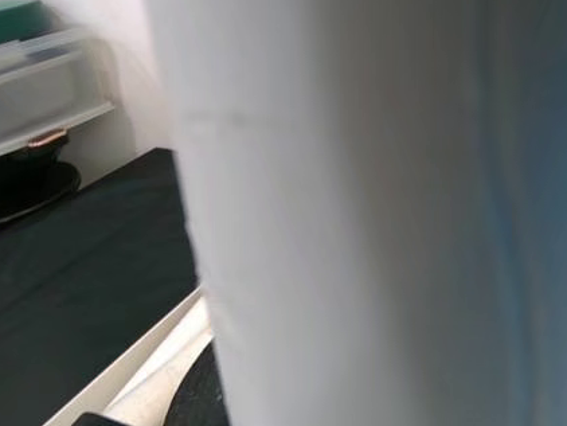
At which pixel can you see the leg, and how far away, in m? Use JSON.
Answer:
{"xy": [448, 200], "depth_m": 0.052}

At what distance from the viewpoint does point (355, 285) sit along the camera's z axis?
57 millimetres

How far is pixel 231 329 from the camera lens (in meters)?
0.07

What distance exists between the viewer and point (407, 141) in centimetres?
5.4

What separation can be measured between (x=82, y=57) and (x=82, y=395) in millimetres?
591

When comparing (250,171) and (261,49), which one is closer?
(250,171)

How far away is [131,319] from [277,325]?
0.54m

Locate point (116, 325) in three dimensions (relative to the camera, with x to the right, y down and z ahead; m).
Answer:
(-0.166, 0.113, 0.566)

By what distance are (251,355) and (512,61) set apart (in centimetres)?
4.4

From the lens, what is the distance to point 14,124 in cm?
81.5

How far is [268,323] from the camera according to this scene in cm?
6.6

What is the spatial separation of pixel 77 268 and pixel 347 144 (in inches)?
26.15

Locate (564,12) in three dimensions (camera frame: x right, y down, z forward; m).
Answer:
(0.027, -0.019, 0.048)

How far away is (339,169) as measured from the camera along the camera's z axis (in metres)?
0.06

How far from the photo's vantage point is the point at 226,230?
91 millimetres

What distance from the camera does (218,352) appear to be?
2.98 inches

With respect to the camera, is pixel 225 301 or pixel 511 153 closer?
pixel 511 153

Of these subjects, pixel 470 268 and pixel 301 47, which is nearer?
pixel 470 268
